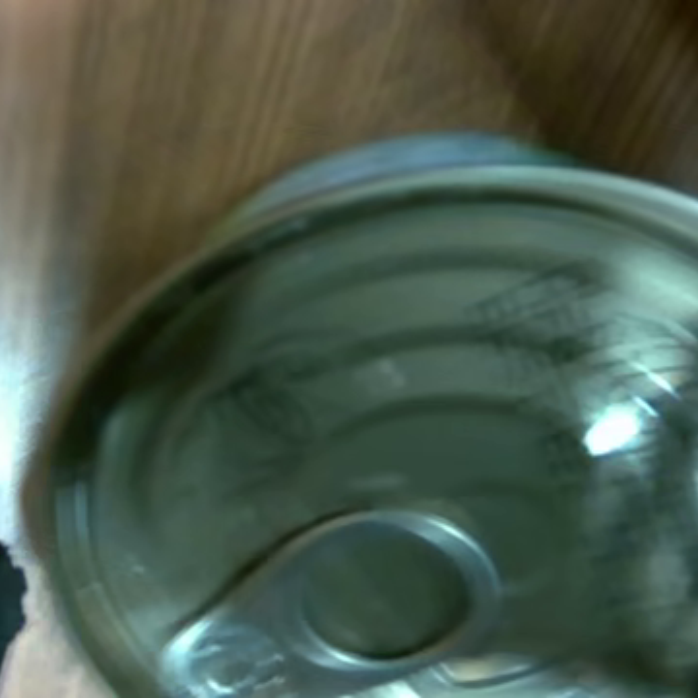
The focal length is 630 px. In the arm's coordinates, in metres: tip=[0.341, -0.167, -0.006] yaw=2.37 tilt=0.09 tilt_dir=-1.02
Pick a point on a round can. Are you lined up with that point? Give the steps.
Round can: at (202, 456)
Spot straight below the gripper: (324, 572)
Gap right in the image ≈ -0.017 m
Gap up in the image ≈ 0.021 m
Image right, in the arm's axes = (cos(yaw), sin(yaw)) = (cos(2.37), sin(2.37)) = (-0.717, 0.697)
Image up, in the arm's axes = (-sin(yaw), cos(yaw)) = (-0.697, -0.717)
Move = gap right × image right + gap up × image up = -0.017 × (-0.717, 0.697) + 0.021 × (-0.697, -0.717) = (-0.002, -0.027) m
Target = tip + move = (0.341, -0.167) + (-0.002, -0.027) = (0.339, -0.194) m
Length of the move = √((-0.002)² + (-0.027)²) = 0.027 m
Lined up (within 0.02 m)? 0.027 ≥ 0.02, so no
